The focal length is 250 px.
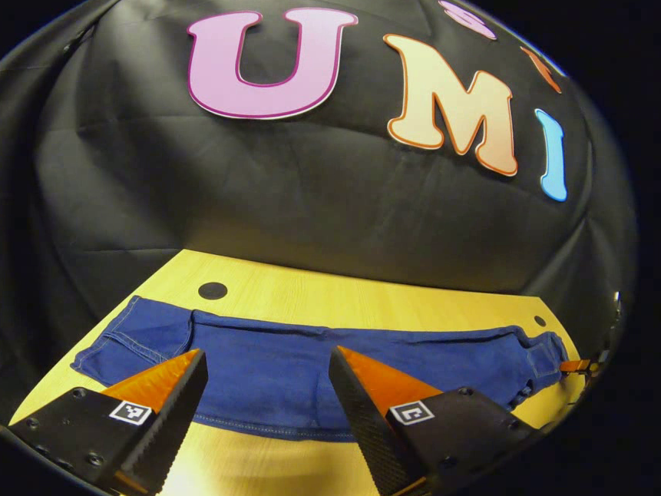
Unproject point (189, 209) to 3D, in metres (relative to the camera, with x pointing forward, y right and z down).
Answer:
(0.415, -0.271, -0.087)

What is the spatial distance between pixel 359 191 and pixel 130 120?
47.0 centimetres

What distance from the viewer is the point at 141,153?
13.29 inches

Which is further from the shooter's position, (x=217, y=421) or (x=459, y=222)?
(x=459, y=222)

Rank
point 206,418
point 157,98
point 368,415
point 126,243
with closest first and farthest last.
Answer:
point 368,415 → point 206,418 → point 157,98 → point 126,243

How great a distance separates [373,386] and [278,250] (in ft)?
1.298

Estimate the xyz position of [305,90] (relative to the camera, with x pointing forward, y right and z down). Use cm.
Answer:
(30.5, -2.1, -27.3)

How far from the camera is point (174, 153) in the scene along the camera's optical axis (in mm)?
350

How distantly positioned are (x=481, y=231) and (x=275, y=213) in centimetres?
40.7

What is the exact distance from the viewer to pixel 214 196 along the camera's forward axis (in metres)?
0.401

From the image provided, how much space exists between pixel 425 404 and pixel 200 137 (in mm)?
470

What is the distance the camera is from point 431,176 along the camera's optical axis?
37.6 cm

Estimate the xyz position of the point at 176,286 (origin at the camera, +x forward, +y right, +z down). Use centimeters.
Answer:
(36.9, -27.1, 7.8)

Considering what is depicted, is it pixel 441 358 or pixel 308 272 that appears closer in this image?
pixel 441 358

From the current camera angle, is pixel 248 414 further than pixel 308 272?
No

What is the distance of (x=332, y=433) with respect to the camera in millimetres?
190

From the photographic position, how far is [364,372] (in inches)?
4.60

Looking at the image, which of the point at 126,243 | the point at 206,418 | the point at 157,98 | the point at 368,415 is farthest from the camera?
the point at 126,243

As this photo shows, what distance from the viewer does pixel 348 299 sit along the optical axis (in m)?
0.440

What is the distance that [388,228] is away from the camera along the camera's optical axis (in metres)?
0.432

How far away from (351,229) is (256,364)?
29.3 centimetres

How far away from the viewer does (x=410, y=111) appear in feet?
1.043

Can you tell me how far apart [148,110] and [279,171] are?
298mm
